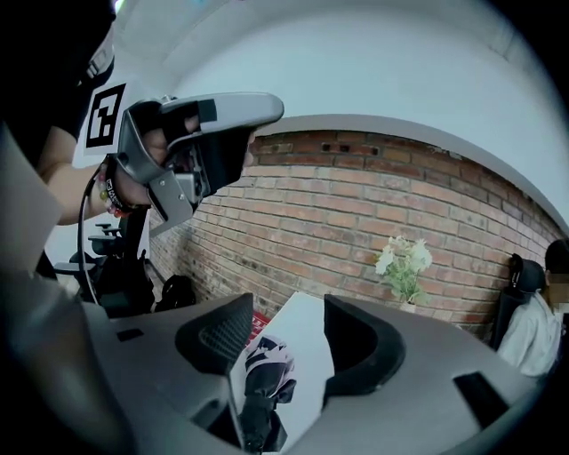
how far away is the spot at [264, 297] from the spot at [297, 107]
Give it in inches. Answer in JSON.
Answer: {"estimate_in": 33.1}
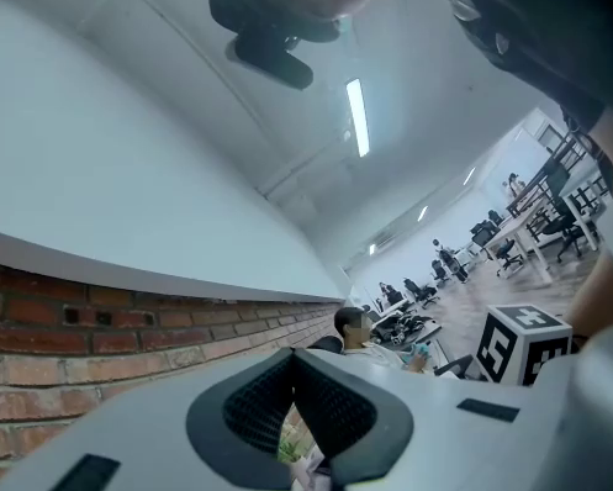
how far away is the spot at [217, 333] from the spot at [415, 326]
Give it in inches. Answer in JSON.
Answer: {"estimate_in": 61.4}
